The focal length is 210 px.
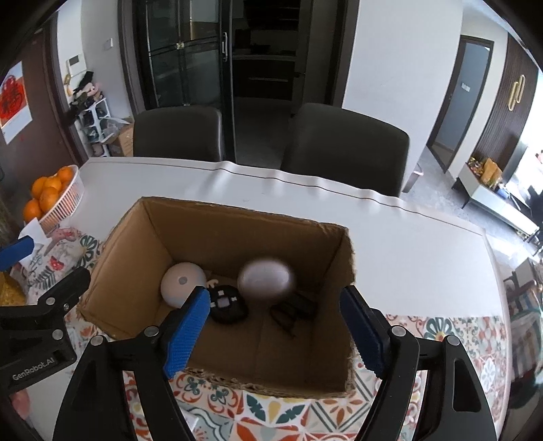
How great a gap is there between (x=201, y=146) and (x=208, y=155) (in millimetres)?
36

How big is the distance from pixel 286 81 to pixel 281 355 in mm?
3198

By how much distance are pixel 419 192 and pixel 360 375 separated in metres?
2.05

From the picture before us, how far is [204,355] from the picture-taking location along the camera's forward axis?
0.24m

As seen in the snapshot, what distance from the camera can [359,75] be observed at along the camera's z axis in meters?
0.82

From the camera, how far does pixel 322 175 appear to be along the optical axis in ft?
2.03

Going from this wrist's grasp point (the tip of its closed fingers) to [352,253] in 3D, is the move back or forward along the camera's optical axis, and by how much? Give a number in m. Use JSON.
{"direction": "forward", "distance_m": 0.037}

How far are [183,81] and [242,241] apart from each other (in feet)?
5.06

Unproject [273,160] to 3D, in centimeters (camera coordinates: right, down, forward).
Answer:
(-1.2, -62.9, 172.6)

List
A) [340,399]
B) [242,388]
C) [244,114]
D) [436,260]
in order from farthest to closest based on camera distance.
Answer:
[244,114] > [436,260] > [340,399] > [242,388]

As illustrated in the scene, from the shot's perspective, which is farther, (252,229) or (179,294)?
(179,294)

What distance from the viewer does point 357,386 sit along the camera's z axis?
0.711ft

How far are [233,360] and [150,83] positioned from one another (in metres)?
1.82

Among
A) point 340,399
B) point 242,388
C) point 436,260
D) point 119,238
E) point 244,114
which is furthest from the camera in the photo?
point 244,114

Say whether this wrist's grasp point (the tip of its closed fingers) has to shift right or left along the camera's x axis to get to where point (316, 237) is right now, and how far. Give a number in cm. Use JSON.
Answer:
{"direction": "right", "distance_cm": 4.0}

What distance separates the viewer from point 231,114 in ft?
4.18

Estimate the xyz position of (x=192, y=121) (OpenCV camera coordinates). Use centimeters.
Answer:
(-22.8, -31.2, 49.3)

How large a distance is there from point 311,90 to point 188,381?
1.53 m

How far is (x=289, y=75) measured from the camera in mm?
2330

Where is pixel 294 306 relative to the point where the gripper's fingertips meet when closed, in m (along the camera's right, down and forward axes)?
(0.025, 0.058, 0.130)

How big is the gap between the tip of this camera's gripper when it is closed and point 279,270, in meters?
0.10

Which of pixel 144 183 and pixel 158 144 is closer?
pixel 144 183

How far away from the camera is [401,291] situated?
1.006 ft

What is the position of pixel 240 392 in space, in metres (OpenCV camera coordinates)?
(-0.044, 0.206, 0.212)

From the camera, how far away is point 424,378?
20.8 cm

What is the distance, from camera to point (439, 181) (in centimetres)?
188.5

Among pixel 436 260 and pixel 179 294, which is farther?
pixel 436 260
